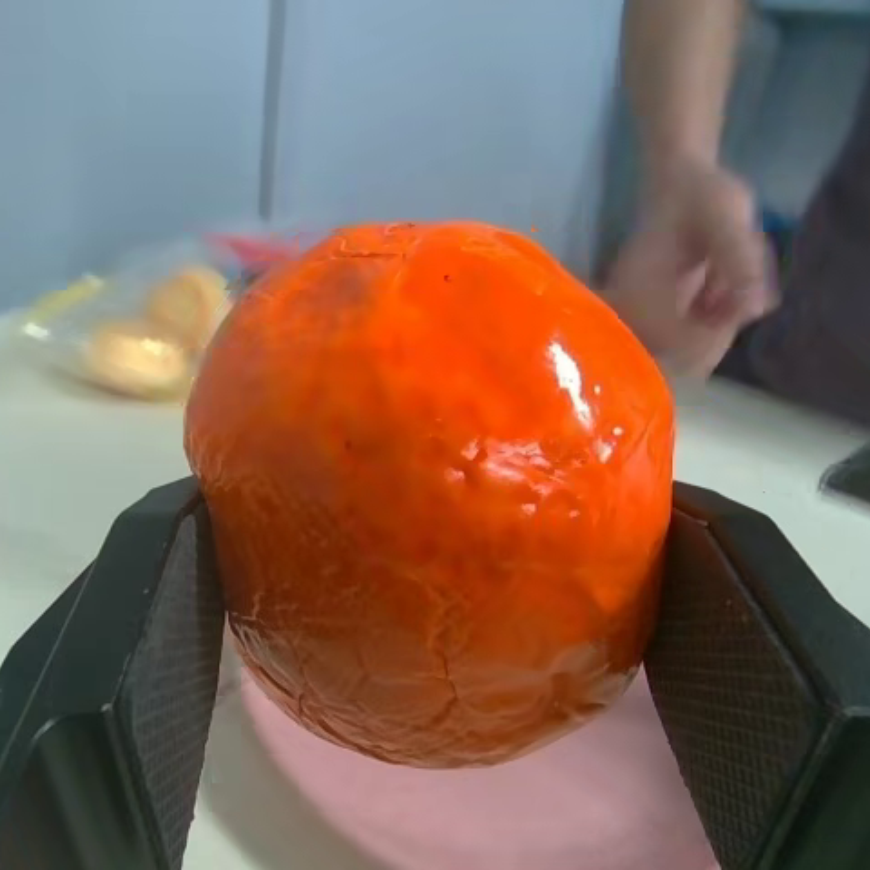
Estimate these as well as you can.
[request] Ignore everything else; how wide is the fruit at pixel (432, 426)?
[reply] Side to side, the width of the fruit at pixel (432, 426) is about 5 cm.
